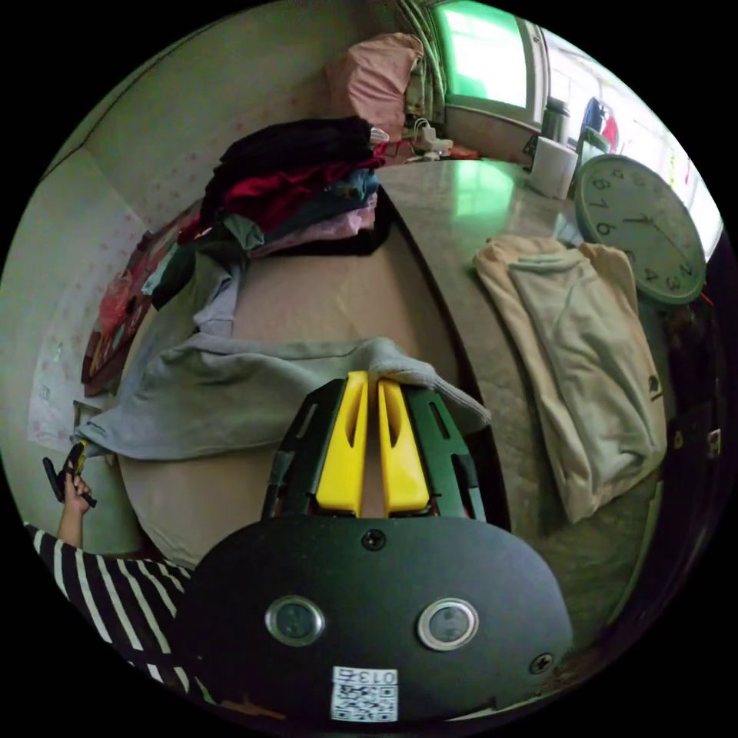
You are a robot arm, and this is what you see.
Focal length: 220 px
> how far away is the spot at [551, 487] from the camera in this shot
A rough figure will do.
About 24 cm.
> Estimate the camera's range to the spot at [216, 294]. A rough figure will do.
The spot at [216, 294] sits about 52 cm away.
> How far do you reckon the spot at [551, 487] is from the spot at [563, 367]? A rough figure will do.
approx 19 cm
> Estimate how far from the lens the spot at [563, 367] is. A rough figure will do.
Maybe 27 cm.
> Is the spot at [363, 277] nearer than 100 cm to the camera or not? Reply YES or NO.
YES
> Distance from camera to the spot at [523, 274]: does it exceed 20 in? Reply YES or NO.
NO
